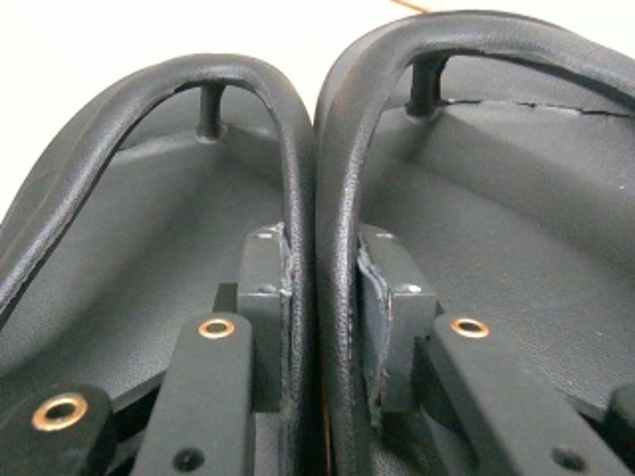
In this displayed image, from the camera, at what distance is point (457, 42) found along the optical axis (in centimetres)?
12.9

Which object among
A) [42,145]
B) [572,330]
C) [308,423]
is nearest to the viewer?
[308,423]

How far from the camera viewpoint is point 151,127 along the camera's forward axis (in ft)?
0.62

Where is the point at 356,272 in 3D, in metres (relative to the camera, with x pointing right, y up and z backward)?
(0.008, -0.007, -0.092)

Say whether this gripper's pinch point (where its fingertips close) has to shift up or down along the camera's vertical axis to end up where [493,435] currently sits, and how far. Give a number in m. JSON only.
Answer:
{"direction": "down", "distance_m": 0.017}

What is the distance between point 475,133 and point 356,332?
133 millimetres

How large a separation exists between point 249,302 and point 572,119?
182mm

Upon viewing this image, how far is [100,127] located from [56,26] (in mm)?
214

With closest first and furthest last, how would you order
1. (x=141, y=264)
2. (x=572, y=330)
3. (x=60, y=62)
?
(x=572, y=330), (x=141, y=264), (x=60, y=62)

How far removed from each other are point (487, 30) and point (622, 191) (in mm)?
96

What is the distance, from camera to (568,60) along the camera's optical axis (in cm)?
14.0

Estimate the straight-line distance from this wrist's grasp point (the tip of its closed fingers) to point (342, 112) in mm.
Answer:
40

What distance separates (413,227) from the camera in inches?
6.50

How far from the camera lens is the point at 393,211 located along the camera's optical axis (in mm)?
170

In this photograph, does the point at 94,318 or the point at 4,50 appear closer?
the point at 94,318

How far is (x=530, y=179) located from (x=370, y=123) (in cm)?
10.8

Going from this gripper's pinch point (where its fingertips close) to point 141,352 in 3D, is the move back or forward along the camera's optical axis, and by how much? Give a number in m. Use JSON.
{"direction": "forward", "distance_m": 0.026}

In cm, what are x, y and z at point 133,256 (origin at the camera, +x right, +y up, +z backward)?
(-7.2, -0.7, -16.4)

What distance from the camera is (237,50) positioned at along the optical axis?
0.782ft

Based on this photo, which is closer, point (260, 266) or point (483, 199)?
point (260, 266)

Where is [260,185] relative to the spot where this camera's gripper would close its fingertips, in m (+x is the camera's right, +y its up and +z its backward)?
(-0.024, 0.029, -0.069)

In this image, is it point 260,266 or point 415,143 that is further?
point 415,143

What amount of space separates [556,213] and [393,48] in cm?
9.8

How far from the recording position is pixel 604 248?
0.17 m

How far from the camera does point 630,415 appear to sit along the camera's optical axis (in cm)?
5.8

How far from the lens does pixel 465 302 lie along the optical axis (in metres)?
0.14

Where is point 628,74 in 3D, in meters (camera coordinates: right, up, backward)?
(0.104, 0.055, -0.152)
